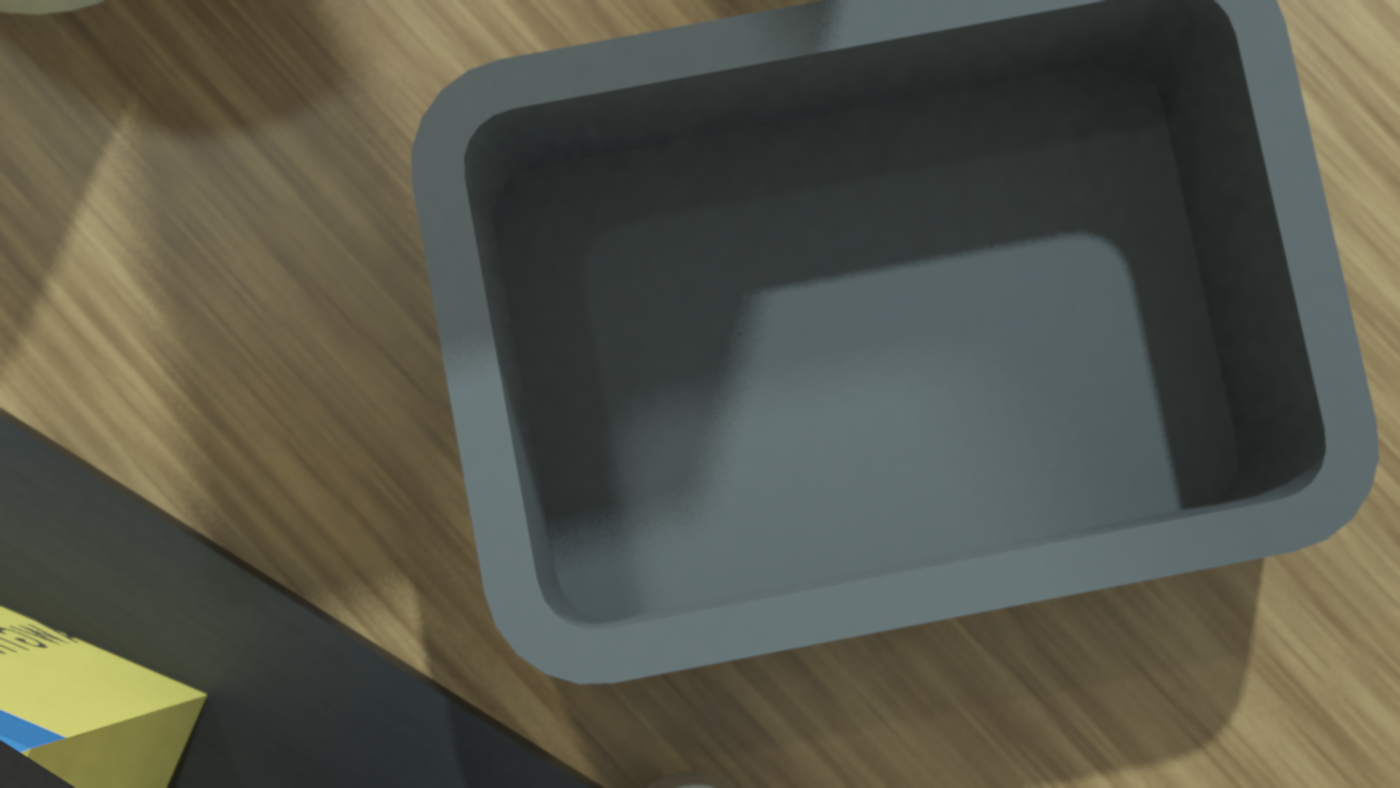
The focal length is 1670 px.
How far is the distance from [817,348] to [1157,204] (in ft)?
0.189

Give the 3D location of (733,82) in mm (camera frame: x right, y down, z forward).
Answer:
(5, -43, 232)

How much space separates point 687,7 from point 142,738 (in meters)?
0.136

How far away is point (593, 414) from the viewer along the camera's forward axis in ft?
0.838

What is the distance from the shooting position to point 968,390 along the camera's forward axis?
0.256 meters

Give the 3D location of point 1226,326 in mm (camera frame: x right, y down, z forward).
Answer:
(79, -10, 251)

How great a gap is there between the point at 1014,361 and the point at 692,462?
0.052m

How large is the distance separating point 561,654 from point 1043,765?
82 millimetres

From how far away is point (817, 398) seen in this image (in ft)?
0.840

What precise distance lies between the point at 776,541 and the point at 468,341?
0.061 m

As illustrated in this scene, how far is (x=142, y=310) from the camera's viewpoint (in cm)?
25.9

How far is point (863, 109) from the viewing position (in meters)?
0.260

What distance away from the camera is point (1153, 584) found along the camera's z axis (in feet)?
0.843

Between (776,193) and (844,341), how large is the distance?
25 mm

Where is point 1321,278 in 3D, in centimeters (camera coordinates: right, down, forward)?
(8.3, -1.5, 22.3)

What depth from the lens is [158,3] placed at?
26.4 cm

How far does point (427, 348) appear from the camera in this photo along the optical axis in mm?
259

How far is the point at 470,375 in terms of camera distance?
0.724 feet
